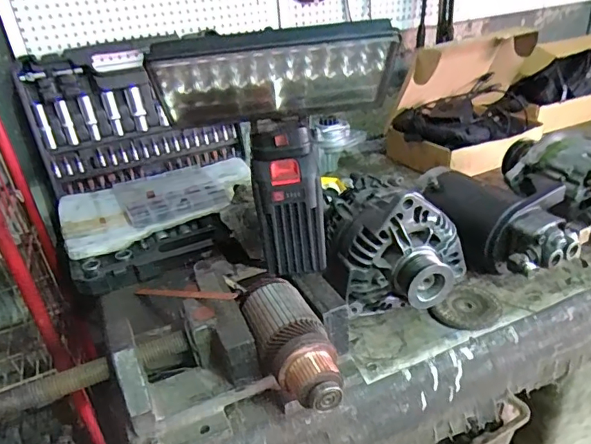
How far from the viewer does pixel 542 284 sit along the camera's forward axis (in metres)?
0.692

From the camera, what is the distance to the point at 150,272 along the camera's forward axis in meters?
0.747

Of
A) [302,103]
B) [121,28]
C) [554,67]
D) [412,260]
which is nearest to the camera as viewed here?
[302,103]

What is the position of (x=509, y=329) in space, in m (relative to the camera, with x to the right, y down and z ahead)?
(0.277, 0.139, 0.621)

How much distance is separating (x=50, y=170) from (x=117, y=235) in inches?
9.62

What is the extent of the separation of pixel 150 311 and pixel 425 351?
1.281ft

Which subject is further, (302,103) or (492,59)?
(492,59)

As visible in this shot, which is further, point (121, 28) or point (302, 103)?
point (121, 28)

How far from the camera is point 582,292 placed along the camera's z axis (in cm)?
67.4

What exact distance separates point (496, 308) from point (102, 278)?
55.8cm

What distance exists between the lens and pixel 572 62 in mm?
1152

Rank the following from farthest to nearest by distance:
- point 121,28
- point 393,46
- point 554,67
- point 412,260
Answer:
point 554,67 → point 121,28 → point 412,260 → point 393,46

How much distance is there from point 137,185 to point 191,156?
0.442 feet

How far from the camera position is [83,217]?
0.846 m

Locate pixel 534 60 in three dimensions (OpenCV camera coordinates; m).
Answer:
(0.539, -0.362, 1.125)

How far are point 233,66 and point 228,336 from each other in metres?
0.259

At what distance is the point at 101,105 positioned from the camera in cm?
91.0

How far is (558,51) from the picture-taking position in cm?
111.2

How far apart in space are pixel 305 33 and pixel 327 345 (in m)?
0.288

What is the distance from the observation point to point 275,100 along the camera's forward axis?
494mm

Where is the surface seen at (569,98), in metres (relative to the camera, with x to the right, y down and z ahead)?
(0.673, -0.301, 1.216)

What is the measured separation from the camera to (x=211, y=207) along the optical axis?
842 mm

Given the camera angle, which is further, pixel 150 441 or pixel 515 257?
pixel 515 257
